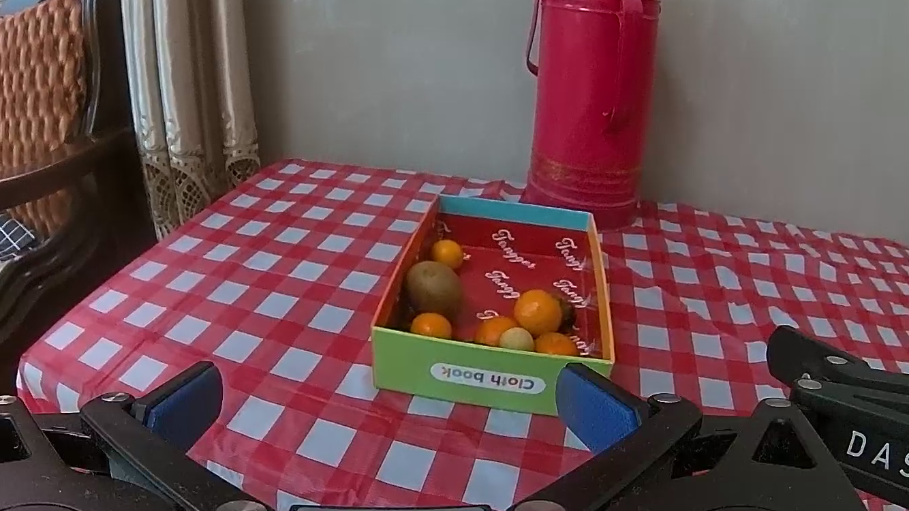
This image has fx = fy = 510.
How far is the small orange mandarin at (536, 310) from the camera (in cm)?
40.6
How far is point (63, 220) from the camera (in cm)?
81.6
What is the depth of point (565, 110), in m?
0.55
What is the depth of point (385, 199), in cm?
67.0
